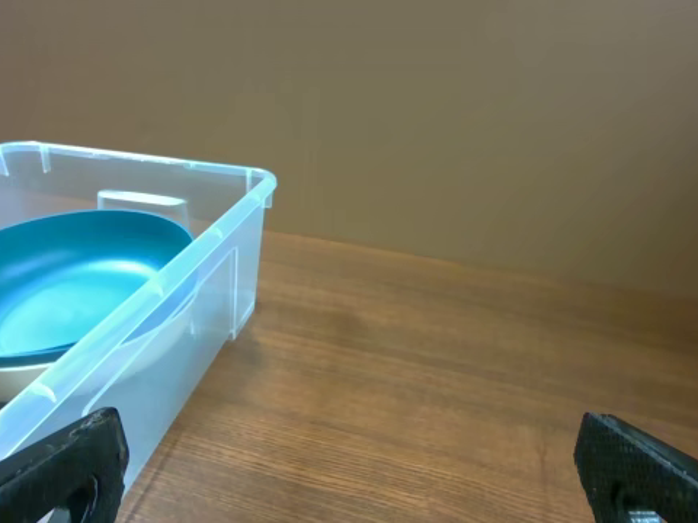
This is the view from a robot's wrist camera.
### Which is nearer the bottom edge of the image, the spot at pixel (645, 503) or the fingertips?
the spot at pixel (645, 503)

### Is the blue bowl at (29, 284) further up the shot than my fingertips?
yes

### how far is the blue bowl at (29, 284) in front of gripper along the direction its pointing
28.6 centimetres

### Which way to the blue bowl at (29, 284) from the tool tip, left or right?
left

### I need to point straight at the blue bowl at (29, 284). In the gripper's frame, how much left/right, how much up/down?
left: 29.1 centimetres, then down: 11.6 centimetres

